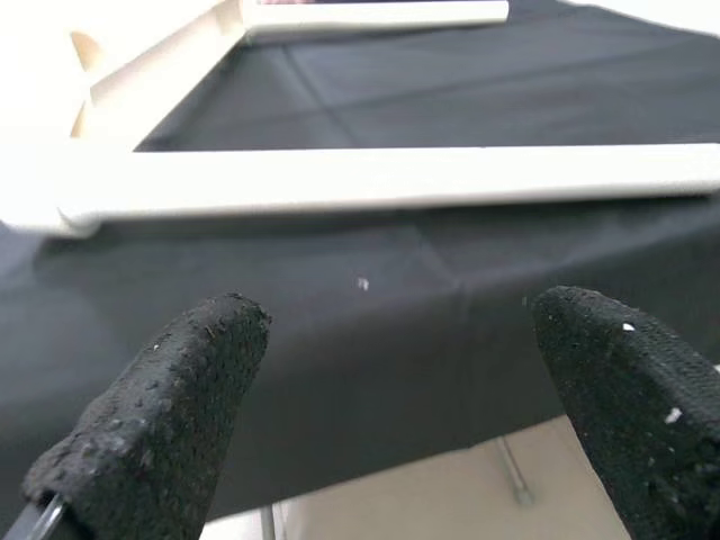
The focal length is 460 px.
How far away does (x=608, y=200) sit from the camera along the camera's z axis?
27.5 centimetres

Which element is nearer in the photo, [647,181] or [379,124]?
[647,181]

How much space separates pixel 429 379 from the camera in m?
0.25

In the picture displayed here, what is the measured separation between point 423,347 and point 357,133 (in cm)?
22.7

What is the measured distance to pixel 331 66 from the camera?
0.57 metres

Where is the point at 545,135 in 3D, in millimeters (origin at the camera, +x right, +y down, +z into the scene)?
(138, -109, 361)

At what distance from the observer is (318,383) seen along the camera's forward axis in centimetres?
23.5

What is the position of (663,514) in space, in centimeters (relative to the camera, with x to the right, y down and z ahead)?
(4.0, 3.2, 6.4)

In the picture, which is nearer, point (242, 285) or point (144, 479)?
point (144, 479)

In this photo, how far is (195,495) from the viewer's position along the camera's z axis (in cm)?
6.8

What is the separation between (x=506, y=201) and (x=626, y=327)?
0.680 feet

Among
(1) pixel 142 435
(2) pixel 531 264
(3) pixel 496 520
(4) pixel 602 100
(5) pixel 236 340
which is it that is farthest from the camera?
(3) pixel 496 520

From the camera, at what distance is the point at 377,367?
23.9cm

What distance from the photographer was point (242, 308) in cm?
9.2

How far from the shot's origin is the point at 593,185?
0.26m

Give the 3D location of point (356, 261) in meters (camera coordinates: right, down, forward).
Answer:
(-0.006, -0.008, 0.259)

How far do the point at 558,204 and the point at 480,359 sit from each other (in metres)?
0.10

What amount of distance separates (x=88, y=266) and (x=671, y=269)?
33.4 cm

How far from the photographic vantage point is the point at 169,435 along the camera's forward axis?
62mm

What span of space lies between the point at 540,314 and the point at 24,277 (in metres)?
0.29

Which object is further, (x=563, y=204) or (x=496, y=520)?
(x=496, y=520)

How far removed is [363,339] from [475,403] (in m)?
0.09

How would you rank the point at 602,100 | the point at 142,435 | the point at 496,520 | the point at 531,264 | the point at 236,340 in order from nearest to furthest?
the point at 142,435
the point at 236,340
the point at 531,264
the point at 602,100
the point at 496,520
